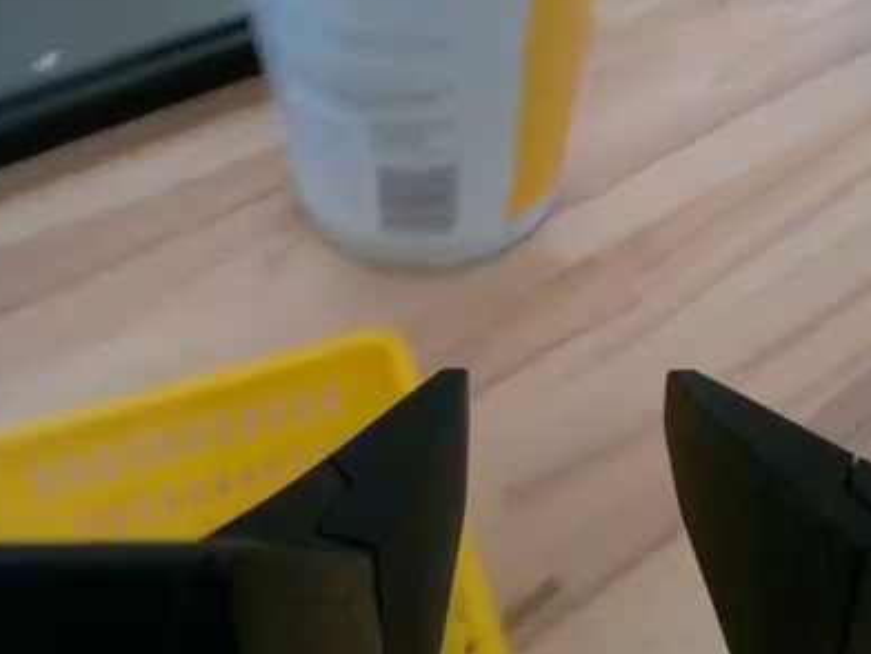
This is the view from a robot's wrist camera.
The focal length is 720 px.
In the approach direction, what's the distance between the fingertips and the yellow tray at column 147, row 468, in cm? Around 5.8 cm forward.
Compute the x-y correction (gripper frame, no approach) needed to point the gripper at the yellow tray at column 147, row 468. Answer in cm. The gripper should go 10.1 cm to the left and 5.1 cm down.
